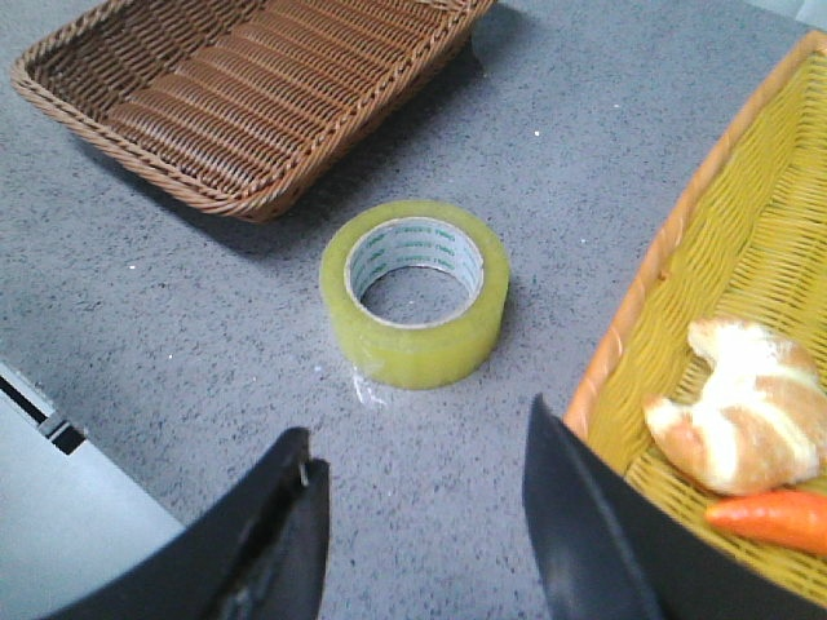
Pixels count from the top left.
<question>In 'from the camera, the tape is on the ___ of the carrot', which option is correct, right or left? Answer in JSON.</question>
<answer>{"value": "left"}</answer>
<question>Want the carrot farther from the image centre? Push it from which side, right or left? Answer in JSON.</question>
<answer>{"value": "left"}</answer>
